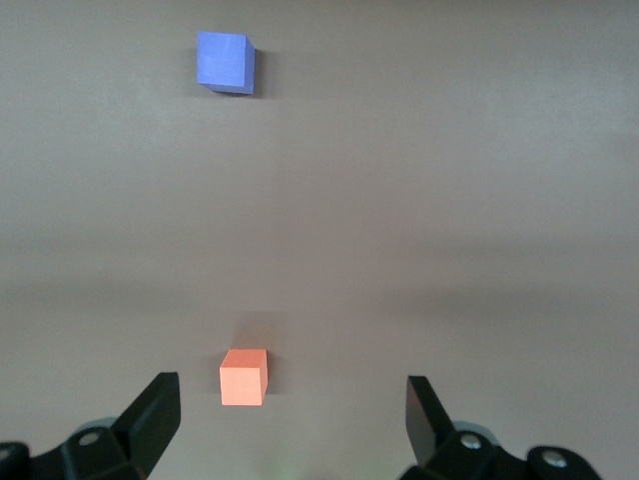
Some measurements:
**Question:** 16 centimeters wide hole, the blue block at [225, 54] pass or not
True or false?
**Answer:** true

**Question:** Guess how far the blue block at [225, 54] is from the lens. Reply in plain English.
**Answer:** The depth of the blue block at [225, 54] is 47.6 centimeters.

